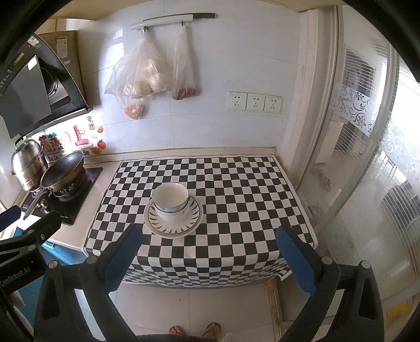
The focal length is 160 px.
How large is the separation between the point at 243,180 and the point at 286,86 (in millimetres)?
539

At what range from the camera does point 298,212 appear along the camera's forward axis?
60.0 cm

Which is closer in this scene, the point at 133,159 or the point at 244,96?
the point at 244,96

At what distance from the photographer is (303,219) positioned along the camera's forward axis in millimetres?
572

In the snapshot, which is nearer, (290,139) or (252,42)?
(252,42)

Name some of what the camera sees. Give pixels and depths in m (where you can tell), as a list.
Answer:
- glass door (367,157)
- black-and-white checkered cloth (249,197): 0.666 m

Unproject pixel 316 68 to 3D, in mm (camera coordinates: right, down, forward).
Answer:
(460, -473, 457)

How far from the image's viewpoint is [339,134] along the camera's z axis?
1.622 ft

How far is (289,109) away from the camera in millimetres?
745

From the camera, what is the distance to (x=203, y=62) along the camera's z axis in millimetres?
584

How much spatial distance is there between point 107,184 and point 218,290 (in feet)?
3.441

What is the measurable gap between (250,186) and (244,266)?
14.02 inches

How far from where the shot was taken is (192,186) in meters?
0.715

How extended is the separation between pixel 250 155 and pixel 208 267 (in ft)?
2.100

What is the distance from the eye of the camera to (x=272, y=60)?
57.3cm

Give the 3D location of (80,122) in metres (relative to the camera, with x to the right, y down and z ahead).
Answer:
(-0.766, -0.331, 0.684)

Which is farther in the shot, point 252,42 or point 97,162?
point 97,162

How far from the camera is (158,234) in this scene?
0.477 meters
